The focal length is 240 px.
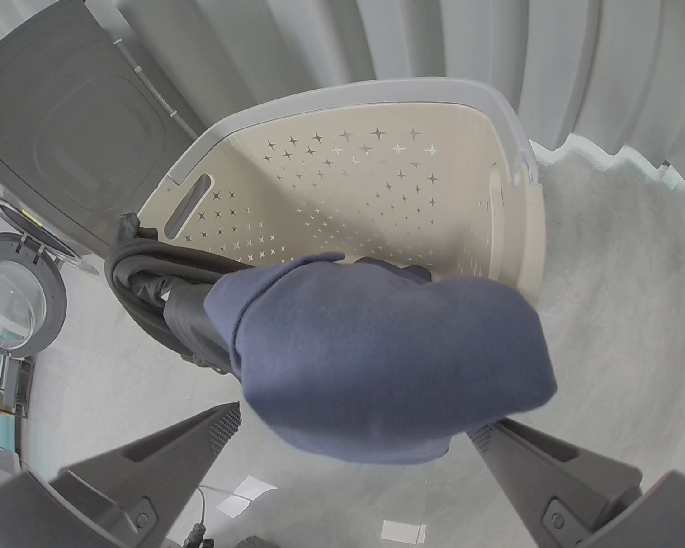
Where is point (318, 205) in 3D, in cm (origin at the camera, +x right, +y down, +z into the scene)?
(-4.3, -12.2, 41.2)

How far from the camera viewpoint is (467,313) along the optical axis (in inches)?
2.89

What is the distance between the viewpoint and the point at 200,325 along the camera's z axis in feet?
0.497

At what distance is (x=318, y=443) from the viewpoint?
0.075 meters

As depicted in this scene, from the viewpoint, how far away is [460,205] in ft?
0.891

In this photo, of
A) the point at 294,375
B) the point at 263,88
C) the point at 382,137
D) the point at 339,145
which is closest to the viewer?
the point at 294,375

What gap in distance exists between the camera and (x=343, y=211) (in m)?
0.404

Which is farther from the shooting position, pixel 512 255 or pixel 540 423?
pixel 540 423

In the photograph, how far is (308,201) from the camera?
409 mm

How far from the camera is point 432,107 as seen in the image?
19.6 cm

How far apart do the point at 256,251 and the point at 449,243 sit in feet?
1.105

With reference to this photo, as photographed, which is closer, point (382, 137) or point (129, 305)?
point (129, 305)

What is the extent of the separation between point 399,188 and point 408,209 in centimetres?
4.2

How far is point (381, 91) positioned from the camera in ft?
0.675

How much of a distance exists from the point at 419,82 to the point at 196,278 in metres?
0.293

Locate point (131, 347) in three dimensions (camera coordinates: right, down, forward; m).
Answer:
(-0.781, 0.258, 0.659)

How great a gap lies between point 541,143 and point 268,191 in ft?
2.521

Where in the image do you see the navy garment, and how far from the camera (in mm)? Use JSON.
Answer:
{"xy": [380, 358], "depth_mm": 69}
